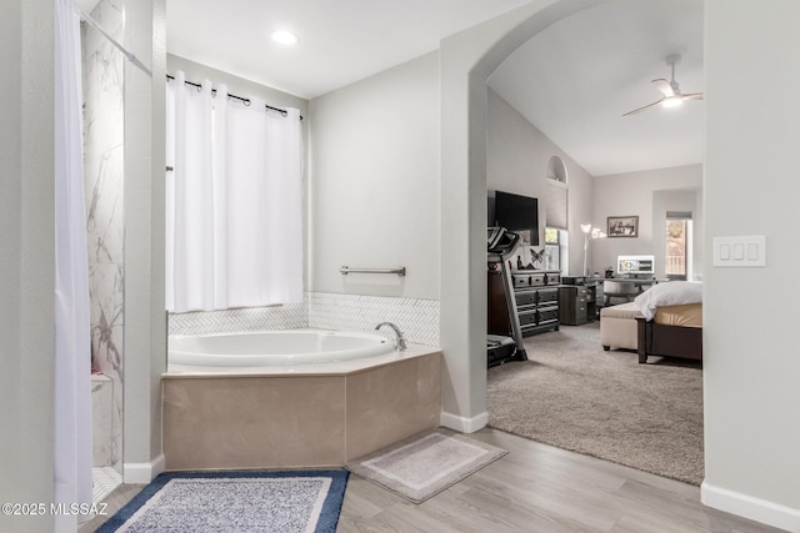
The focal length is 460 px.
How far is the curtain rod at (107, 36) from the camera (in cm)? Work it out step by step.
Edges: (77, 10), (136, 61)
True size: about 34.8 cm
Size in pixels = sqrt((136 - 77)^2 + (61 - 10)^2) = 78 px
Distance = focal length * true size / size in pixels = 460 * 34.8 / 78 = 205.2 cm
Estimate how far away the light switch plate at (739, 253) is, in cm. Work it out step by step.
Edges: (712, 251), (766, 251)
True size: about 21.3 cm
Size in pixels = 766 - 712 = 54 px
Distance = focal length * true size / size in pixels = 460 * 21.3 / 54 = 181.4 cm
